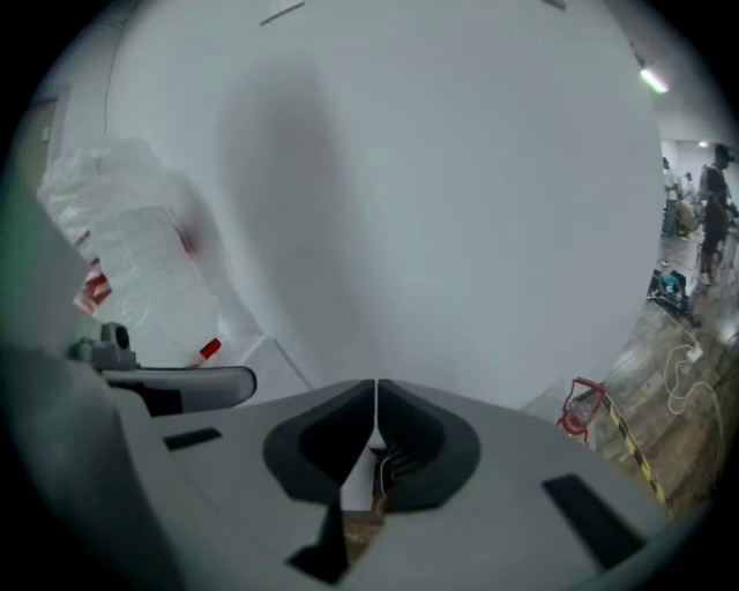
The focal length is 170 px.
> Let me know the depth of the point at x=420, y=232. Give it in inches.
~9.4 in
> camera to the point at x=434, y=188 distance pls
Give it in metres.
~0.211 m
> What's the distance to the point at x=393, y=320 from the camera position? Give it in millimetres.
~307 mm
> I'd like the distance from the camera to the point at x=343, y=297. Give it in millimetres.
~296 mm
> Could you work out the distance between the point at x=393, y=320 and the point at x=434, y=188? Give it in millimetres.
~220 mm
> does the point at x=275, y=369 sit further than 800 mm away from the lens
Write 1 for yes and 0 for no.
0
